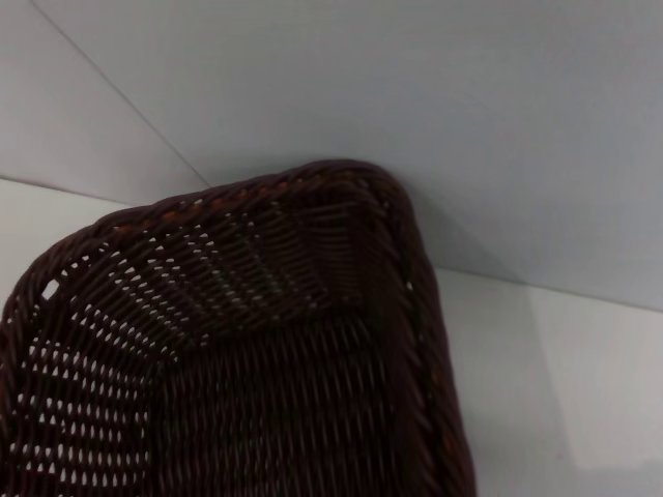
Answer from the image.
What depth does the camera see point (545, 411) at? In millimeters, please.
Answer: 337 millimeters
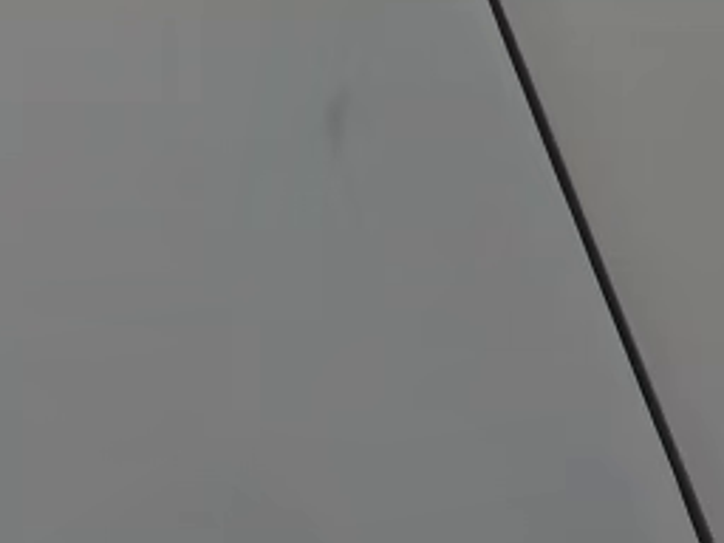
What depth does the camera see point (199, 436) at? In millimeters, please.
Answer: 472 millimeters
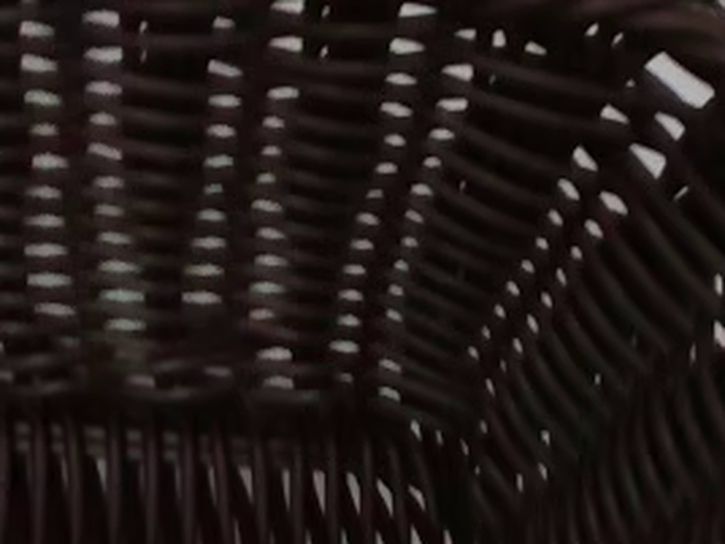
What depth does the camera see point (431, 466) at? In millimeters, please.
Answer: 346 millimeters
